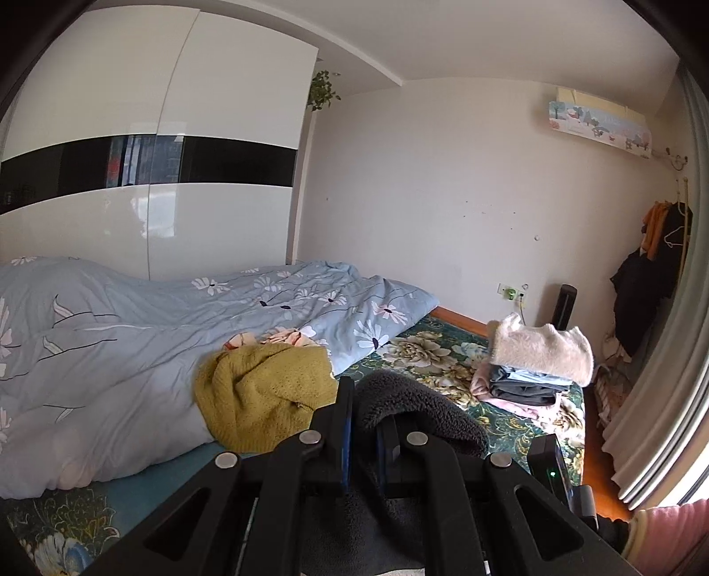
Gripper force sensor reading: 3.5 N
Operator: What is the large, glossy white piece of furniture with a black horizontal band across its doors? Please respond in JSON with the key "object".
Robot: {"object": "wardrobe"}
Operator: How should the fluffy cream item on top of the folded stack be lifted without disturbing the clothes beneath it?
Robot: Grip gently and lift straight up.
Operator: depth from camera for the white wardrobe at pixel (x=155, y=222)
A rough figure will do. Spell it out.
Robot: one hundred twenty-four centimetres
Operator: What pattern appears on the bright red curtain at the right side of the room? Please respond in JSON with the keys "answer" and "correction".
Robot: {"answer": null, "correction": "The curtain at the right is not bright red; it is a pale grey or off-white colour and appears plain."}
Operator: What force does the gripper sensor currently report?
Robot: 3.5 N
